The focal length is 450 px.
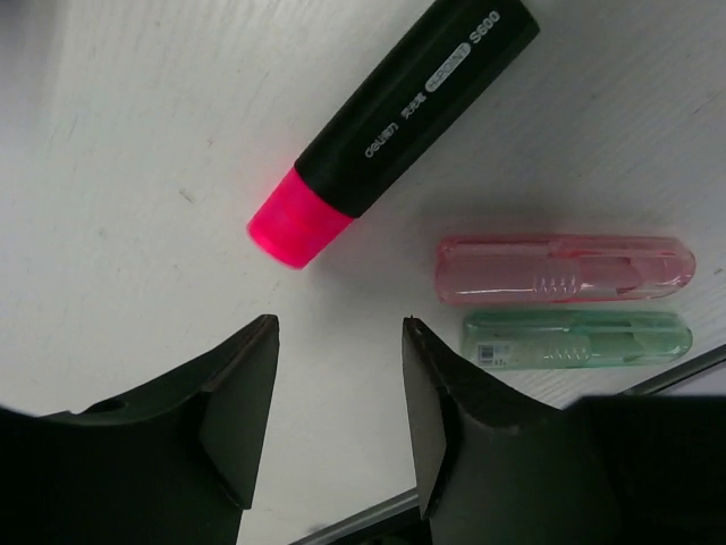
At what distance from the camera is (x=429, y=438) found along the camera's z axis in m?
0.09

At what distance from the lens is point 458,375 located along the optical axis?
0.09 meters

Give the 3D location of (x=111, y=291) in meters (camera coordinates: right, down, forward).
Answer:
(-0.114, 0.007, 0.209)

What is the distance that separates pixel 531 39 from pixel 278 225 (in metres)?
0.09

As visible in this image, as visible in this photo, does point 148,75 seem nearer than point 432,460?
No

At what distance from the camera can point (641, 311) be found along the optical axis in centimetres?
16.9

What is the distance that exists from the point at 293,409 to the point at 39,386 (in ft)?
0.55

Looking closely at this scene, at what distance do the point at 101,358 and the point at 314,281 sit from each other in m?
0.15

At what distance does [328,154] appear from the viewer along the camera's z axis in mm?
132

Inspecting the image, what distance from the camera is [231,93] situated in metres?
0.14

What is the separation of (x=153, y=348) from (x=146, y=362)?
0.053 ft

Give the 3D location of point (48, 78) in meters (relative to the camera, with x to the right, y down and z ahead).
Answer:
(-0.101, -0.065, 0.145)

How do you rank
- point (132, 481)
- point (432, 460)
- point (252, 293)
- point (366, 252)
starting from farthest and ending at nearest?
1. point (252, 293)
2. point (366, 252)
3. point (432, 460)
4. point (132, 481)

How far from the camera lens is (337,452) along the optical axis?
0.28 m

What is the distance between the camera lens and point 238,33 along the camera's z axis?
12.7cm

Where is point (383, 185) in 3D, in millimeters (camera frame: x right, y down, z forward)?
(9, -28, 139)

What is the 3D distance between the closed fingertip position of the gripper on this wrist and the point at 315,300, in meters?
0.04

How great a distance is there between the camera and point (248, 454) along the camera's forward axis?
0.366ft

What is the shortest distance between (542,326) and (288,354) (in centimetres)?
11.7

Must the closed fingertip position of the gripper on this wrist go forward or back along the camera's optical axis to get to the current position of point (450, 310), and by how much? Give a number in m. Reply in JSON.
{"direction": "forward", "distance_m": 0.035}

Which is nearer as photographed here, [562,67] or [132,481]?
[132,481]

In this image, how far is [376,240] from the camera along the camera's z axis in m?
0.17

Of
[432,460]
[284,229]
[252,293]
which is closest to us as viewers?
[432,460]

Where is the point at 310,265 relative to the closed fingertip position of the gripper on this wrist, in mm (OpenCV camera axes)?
(-12, -21, 30)

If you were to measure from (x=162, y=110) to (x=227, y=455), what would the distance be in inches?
4.43

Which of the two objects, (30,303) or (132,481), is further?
(30,303)

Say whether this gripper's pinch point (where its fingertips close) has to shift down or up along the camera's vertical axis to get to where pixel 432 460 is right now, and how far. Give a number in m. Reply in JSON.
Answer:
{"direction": "down", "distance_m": 0.019}
